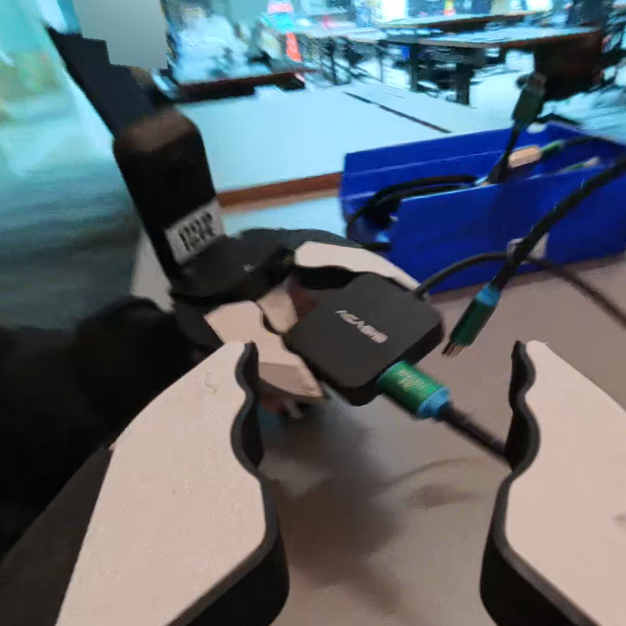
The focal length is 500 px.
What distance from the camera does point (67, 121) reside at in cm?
546.8

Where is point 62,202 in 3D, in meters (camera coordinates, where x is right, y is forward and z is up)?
(-1.736, 4.017, 0.750)

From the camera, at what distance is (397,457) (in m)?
0.314

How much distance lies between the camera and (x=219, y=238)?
13.60 inches

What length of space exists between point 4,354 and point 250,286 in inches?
7.75

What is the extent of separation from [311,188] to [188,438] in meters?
0.819

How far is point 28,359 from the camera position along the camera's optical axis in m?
0.379

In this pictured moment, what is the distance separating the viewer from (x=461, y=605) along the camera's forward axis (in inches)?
8.65

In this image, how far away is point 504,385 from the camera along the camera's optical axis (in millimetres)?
360

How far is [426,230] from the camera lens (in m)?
0.460

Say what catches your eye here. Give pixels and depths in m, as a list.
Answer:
- switch (363,334): 0.237 m
- blue bin (498,198): 0.455 m

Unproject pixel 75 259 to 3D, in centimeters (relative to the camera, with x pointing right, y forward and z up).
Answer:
(-122.7, 294.1, 25.7)

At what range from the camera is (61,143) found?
5242 millimetres
